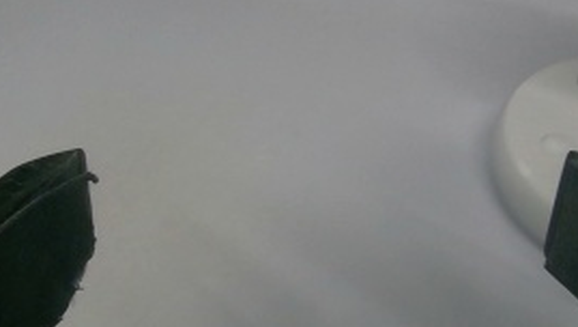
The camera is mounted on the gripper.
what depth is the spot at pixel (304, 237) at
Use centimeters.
21.5
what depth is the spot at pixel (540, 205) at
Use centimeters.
18.1
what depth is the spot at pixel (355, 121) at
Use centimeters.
25.9
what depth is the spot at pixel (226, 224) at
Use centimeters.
22.4
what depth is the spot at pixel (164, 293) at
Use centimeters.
20.4
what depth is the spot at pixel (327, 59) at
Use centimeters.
29.9
